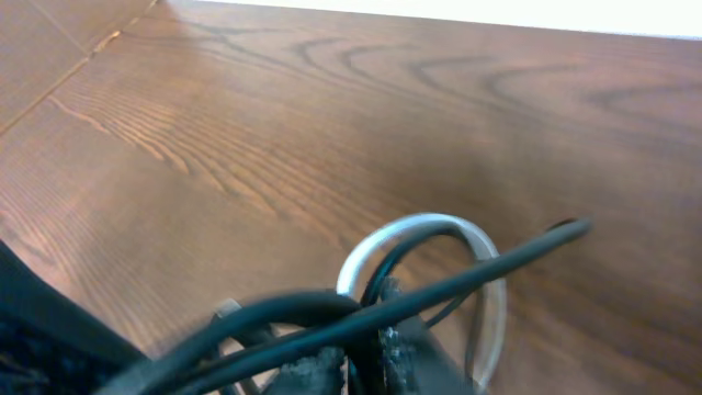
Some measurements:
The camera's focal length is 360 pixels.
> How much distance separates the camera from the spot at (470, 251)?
Maybe 0.302 metres.
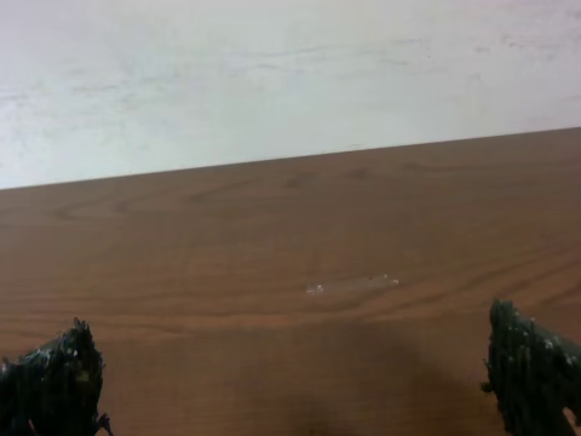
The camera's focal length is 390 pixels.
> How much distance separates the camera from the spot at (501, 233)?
Maybe 0.395 metres.
